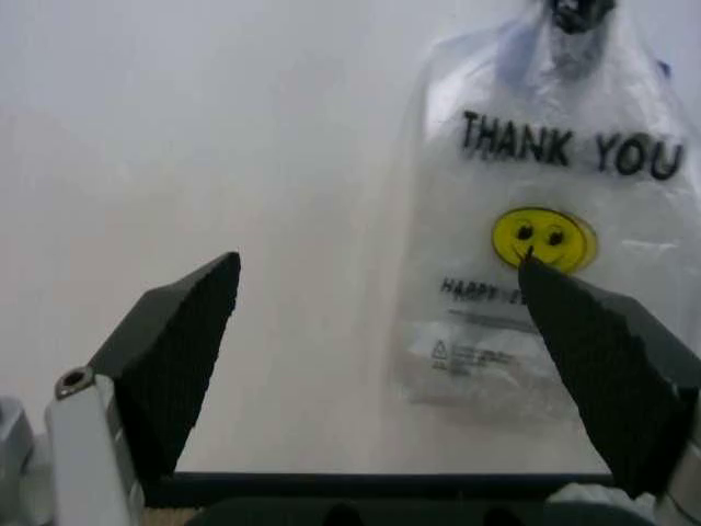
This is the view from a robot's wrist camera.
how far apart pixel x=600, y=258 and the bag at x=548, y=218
Looks like 73 mm.

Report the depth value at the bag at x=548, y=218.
Its depth is about 418 mm.

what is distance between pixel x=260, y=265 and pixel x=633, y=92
About 452 mm.

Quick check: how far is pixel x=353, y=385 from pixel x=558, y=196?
Roughly 321 mm in a straight line.

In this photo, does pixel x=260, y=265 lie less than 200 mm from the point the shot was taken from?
nope

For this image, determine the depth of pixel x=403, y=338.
Looks like 446 mm.

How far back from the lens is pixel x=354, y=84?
About 402 mm.

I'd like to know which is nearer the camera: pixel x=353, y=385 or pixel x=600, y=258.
Pretty sure it's pixel x=600, y=258.

